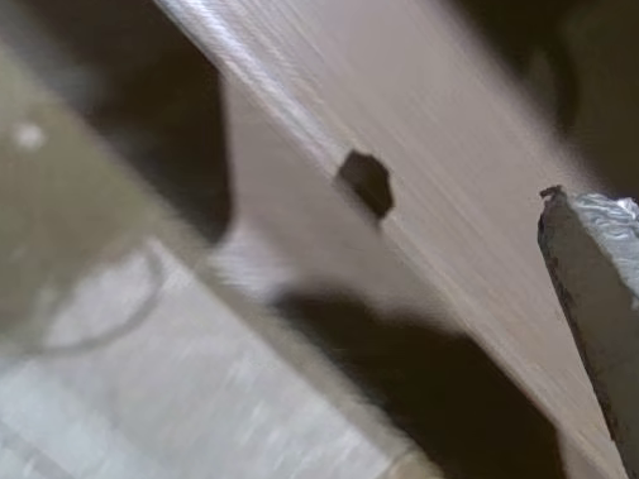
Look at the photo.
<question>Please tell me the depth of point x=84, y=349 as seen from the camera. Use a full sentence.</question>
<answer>Looking through the camera, point x=84, y=349 is about 56.5 cm away.</answer>
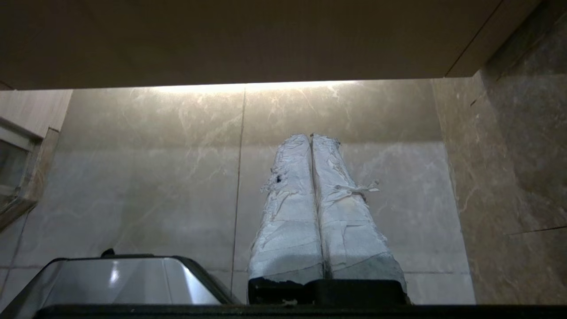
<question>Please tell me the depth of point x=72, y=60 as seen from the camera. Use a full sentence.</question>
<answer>Looking through the camera, point x=72, y=60 is about 56.5 cm away.</answer>
